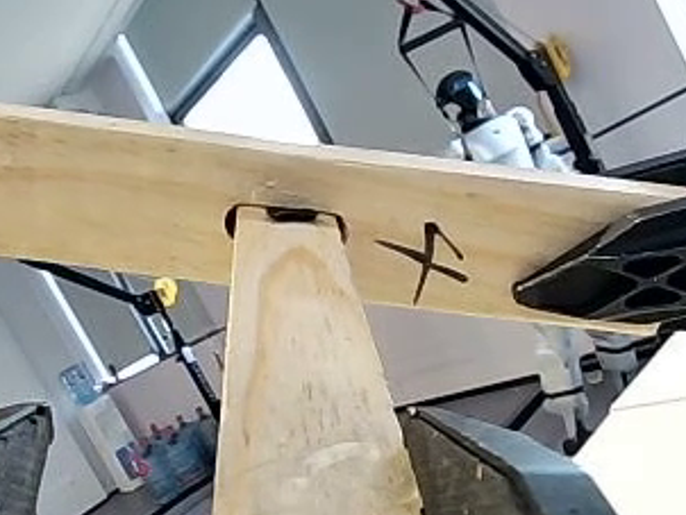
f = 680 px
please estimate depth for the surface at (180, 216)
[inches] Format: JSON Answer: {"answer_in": 6}
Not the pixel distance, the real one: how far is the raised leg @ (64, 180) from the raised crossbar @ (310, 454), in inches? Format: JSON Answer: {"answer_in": 4}
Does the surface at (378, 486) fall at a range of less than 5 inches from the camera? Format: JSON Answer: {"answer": true}
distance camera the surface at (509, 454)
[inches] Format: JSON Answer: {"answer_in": 3}
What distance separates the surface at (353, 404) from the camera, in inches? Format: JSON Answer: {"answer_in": 4}
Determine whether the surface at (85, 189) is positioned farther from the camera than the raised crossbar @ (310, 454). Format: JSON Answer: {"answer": true}
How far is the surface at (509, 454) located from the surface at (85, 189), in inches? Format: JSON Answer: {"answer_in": 5}
